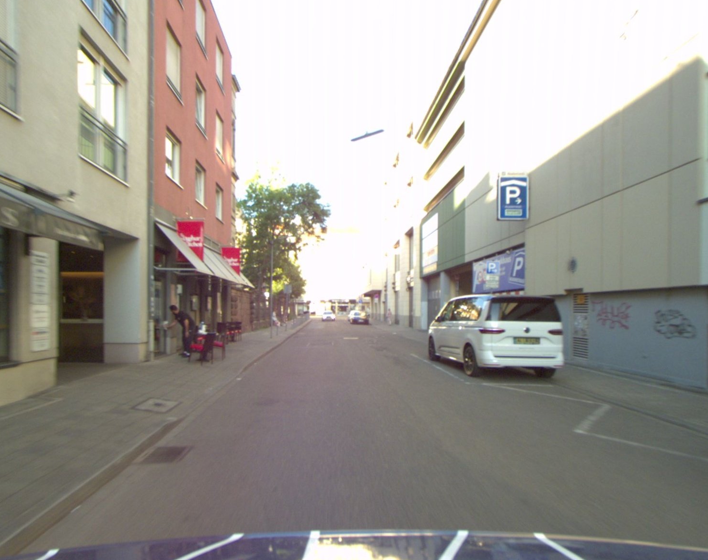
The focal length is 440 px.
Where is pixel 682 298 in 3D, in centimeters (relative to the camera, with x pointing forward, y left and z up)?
(955, -662, -41)

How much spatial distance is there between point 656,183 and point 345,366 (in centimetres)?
831

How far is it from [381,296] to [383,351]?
39.6 meters

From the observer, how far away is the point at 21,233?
4454 mm

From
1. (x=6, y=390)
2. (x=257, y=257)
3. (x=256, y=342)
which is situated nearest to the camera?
(x=6, y=390)

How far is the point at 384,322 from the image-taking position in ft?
164

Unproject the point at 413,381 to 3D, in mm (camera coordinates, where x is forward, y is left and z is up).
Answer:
(9898, -1309, -2311)

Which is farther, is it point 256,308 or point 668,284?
point 256,308

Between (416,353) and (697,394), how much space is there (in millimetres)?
8587

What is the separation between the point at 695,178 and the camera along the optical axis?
362 inches

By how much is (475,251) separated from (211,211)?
41.2 feet

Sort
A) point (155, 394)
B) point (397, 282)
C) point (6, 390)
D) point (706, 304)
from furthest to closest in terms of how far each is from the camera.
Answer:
point (397, 282)
point (706, 304)
point (155, 394)
point (6, 390)

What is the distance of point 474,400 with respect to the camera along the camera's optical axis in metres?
7.99

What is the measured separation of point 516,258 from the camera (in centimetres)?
1751

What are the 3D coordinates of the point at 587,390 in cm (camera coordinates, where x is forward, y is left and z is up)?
(932, -475, -231)

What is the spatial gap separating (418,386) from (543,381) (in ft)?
9.77

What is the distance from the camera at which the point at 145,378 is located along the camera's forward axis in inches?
350

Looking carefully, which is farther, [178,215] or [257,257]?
[257,257]

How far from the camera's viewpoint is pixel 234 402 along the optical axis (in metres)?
7.77

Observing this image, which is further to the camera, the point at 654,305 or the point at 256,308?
the point at 256,308

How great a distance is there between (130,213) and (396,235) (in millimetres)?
36725

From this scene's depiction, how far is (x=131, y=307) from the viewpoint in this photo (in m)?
9.96

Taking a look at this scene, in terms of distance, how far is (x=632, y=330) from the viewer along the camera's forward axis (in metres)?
11.0
